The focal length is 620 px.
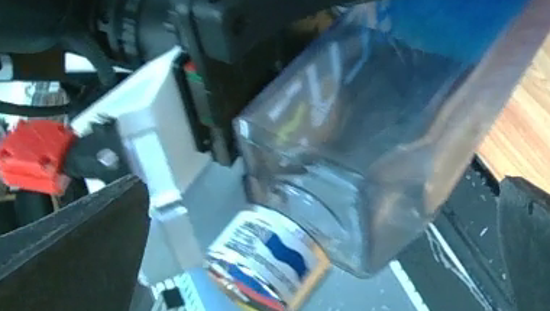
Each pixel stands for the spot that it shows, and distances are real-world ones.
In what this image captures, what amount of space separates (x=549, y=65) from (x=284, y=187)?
27.7 centimetres

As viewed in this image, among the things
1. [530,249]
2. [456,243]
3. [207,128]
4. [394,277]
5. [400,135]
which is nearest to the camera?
[530,249]

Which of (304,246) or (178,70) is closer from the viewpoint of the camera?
(304,246)

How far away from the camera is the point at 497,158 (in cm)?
44.0

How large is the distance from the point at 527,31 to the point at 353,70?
3.16 inches

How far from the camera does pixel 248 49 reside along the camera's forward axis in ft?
0.712

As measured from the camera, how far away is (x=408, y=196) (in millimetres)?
195

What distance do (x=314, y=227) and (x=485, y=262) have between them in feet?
0.979

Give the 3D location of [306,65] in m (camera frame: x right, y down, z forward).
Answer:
(0.011, -0.032, 0.217)

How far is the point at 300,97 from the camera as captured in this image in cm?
20.7

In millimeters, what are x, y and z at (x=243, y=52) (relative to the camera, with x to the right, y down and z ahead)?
(-10, -36, 216)

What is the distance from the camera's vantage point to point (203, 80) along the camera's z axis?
22.6 cm

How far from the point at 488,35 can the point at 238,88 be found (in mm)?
96

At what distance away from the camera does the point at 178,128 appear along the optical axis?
0.758 feet

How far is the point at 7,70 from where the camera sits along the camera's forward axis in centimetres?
30.4

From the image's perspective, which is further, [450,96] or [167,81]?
[167,81]

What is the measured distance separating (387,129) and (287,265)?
53 mm

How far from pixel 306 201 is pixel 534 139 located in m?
0.273

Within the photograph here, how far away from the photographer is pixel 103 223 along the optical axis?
125 mm

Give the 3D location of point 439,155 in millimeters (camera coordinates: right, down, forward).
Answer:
(54, 0, 200)

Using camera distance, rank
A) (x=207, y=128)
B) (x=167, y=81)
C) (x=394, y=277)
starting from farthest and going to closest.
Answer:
1. (x=394, y=277)
2. (x=207, y=128)
3. (x=167, y=81)

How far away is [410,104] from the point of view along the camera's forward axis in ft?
0.650
